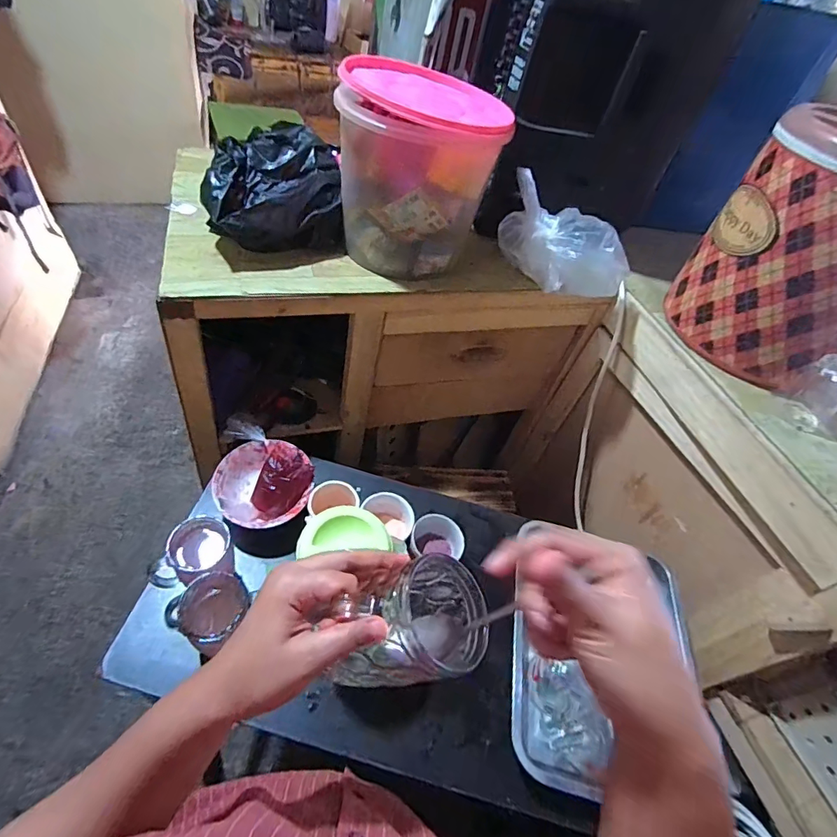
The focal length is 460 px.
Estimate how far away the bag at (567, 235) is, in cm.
75.9
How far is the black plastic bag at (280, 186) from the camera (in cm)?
75.2
